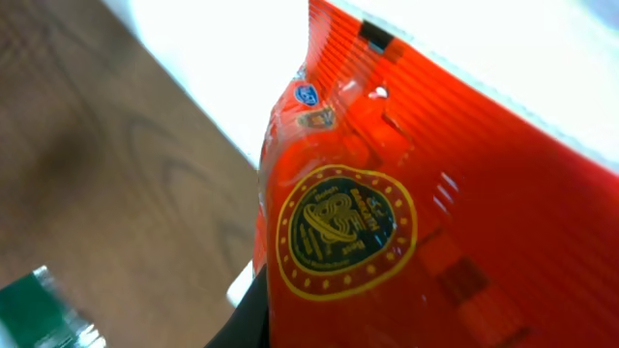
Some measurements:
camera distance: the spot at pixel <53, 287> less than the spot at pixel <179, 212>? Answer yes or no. yes
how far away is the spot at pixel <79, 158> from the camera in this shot approximately 0.362 meters
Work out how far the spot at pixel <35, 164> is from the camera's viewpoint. approximately 0.336 meters
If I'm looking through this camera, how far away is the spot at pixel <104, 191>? approximately 0.354 meters
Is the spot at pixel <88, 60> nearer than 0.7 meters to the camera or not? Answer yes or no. yes
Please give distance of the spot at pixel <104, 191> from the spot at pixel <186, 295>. approximately 0.150 meters
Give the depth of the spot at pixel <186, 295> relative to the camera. approximately 0.333 meters
